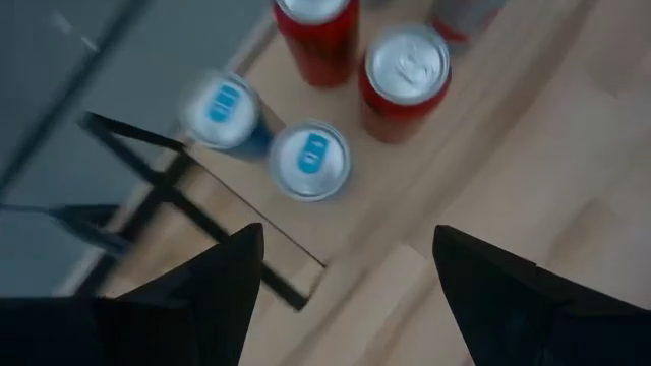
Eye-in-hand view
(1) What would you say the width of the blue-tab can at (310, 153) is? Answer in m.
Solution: ~0.050 m
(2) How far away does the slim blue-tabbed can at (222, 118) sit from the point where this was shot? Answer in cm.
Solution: ~21.3 cm
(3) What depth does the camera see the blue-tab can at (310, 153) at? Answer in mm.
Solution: ~202 mm
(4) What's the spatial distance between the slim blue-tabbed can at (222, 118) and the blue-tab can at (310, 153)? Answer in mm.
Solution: ~63 mm
